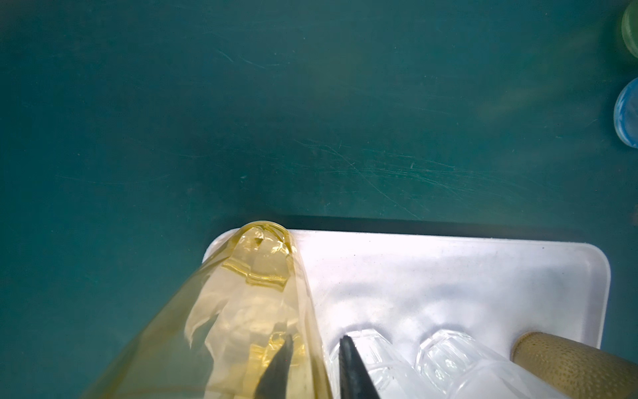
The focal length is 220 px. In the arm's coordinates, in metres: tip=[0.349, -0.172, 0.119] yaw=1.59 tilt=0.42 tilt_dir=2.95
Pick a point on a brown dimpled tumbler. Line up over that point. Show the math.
Brown dimpled tumbler: pixel (577, 380)
Spot straight below the gripper: (302, 277)
Error right in the picture ≈ 0.213 m
Error up in the picture ≈ -0.070 m
Picture right, in the arm's axes = (cos(yaw), sin(yaw)) = (cos(1.59), sin(1.59)) = (-0.019, 1.000)
Picture up, in the arm's axes = (-sin(yaw), cos(yaw)) = (-1.000, -0.019)
Move = error right · picture right + error up · picture up = 0.213 · (-0.019, 1.000) + (-0.070) · (-1.000, -0.019) = (0.066, 0.214) m
New position = tip + move = (0.349, -0.172) + (0.066, 0.214) = (0.415, 0.042) m
Length of the move = √(0.066² + 0.214²) = 0.224 m
Lined up to begin with (within 0.02 m)? 0.224 ≥ 0.02, so no
